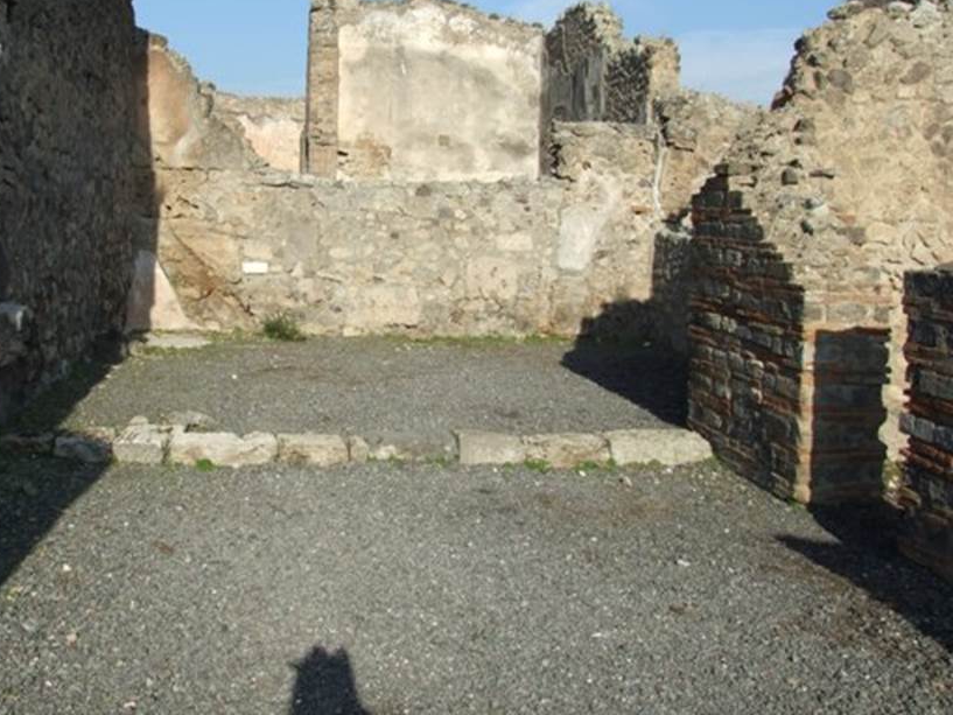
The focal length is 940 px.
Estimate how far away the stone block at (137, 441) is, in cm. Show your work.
Opposite edges: (111, 442), (168, 441)
True size ~ 32.5 cm
Apparent size = sqrt((168 - 111)**2 + (442 - 441)**2) = 57 px
Distance = focal length * true size / apparent size = 940 * 32.5 / 57 = 536.0 cm
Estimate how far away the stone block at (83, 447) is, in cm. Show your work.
Opposite edges: (52, 447), (112, 448)
True size ~ 33.8 cm
Apparent size = sqrt((112 - 52)**2 + (448 - 447)**2) = 60 px
Distance = focal length * true size / apparent size = 940 * 33.8 / 60 = 529.5 cm
